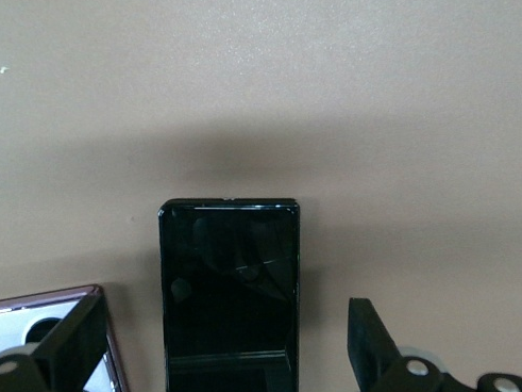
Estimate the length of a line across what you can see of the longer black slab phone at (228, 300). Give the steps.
Physical size ≈ 6.9 cm
Edge pixels: (163, 300), (298, 300)
Size in the image = 298 − 163 = 135 px
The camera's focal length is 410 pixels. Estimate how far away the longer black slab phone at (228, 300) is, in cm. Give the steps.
Distance from the camera = focal length × physical size ÷ size in the image = 410 × 6.9 ÷ 135 = 21.0 cm
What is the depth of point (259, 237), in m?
0.204
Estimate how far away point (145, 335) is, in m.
0.226
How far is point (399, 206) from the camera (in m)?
0.213
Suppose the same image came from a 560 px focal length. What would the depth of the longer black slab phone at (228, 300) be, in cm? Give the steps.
Distance from the camera = focal length × physical size ÷ size in the image = 560 × 6.9 ÷ 135 = 28.6 cm
